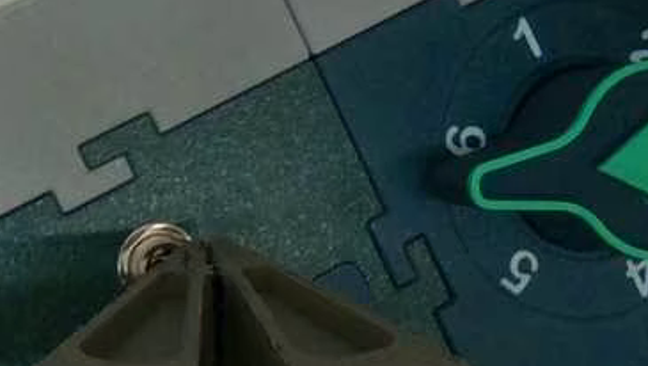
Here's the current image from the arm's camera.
Depth comparison between the surface at (458, 48) and the surface at (94, 31): which is farther?
A) the surface at (94, 31)
B) the surface at (458, 48)
B

Of the surface at (556, 365) and the surface at (142, 235), which one is farther from the camera?
A) the surface at (556, 365)
B) the surface at (142, 235)
A

What depth would a depth sensor at the camera report for the green knob located at (647, 164)?
A) 9.3 centimetres
B) 17.4 centimetres
B

Could you work out the distance between the surface at (325, 82) and the green knob located at (647, 164)?
A) 11.2 centimetres
B) 6.7 centimetres
C) 4.0 centimetres
B

how far away is the surface at (260, 32) from the camera in this shot
A) 8.8 centimetres
B) 4.8 centimetres
C) 16.2 centimetres
C

Depth to the surface at (325, 82), please.
A) 3.9 centimetres
B) 35.2 centimetres
C) 8.1 centimetres
D) 16.9 centimetres
D

What depth would a depth sensor at the camera report for the surface at (450, 32)?
A) 11.2 centimetres
B) 18.0 centimetres
B

